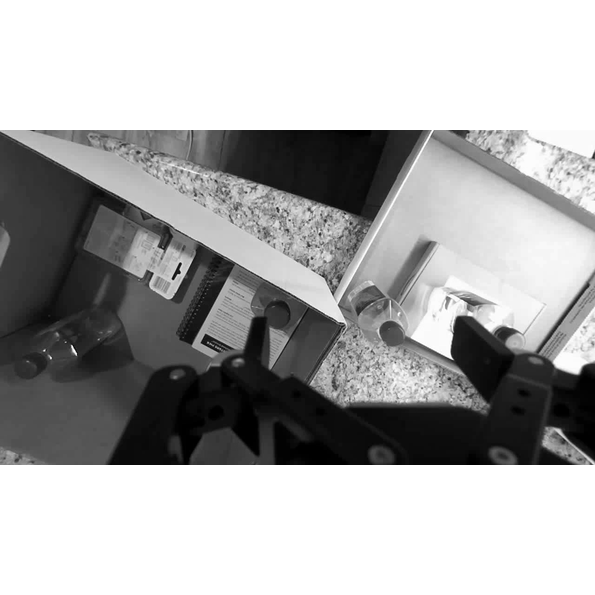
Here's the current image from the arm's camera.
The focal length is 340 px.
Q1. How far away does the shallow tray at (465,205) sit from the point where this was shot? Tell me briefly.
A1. It's 56.6 cm away.

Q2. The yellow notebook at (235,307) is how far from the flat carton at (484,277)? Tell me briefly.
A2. Roughly 41.9 cm in a straight line.

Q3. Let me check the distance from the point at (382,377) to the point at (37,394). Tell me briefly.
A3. My estimate is 54.8 cm.

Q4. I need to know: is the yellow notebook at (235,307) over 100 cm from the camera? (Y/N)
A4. N

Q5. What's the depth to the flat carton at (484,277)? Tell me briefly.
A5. 57.2 cm, roughly.

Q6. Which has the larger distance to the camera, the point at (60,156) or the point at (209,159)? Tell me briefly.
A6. The point at (209,159), by depth.

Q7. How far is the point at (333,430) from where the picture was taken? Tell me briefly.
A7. It's roughly 7.7 cm from the lens.

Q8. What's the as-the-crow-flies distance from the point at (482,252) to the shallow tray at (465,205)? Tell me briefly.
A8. Looks like 8.8 cm.

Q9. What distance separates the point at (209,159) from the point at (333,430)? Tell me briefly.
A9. Straight line: 145.5 cm.

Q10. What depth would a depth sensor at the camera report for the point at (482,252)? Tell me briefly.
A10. It's about 58.8 cm away.

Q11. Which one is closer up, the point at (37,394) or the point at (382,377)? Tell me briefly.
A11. Looks like the point at (37,394).

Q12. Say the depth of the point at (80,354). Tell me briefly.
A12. Estimated at 50.1 cm.

